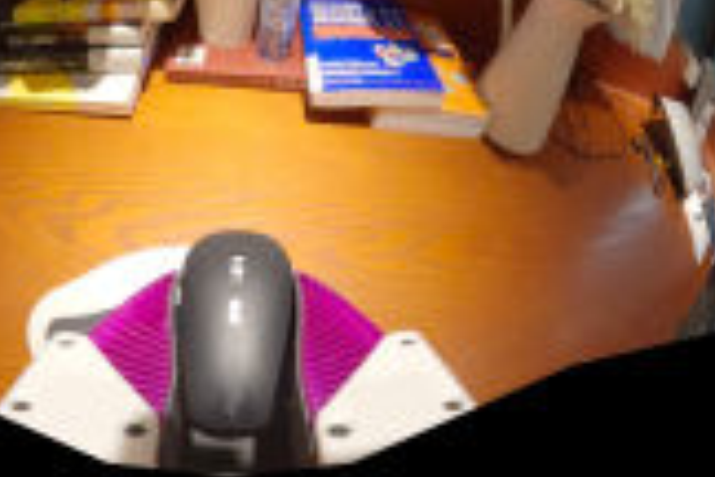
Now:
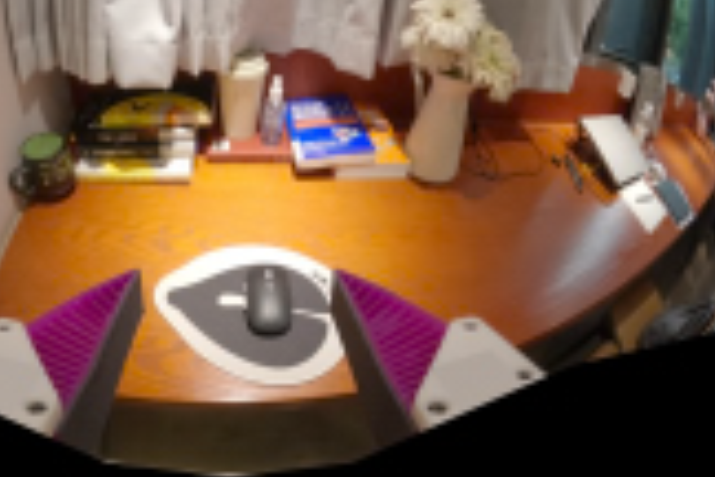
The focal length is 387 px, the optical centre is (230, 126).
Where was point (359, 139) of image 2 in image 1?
[417, 66]
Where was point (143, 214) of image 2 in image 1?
[48, 166]
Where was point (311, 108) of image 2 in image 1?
[341, 8]
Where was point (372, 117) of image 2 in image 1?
[434, 37]
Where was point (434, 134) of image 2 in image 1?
[528, 78]
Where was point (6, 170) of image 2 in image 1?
out of view
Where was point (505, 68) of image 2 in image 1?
[644, 3]
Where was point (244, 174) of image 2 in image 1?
[224, 106]
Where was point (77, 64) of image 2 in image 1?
out of view
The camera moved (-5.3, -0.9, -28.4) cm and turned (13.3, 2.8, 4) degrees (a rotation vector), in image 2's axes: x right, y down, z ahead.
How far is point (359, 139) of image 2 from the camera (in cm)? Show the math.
Same point in image 1: (417, 66)
Lens distortion: too large to triangulate
Depth by eye: about 69.4 cm
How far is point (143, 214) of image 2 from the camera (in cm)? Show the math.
Same point in image 1: (48, 166)
Lens distortion: too large to triangulate
Depth by eye: about 61.4 cm
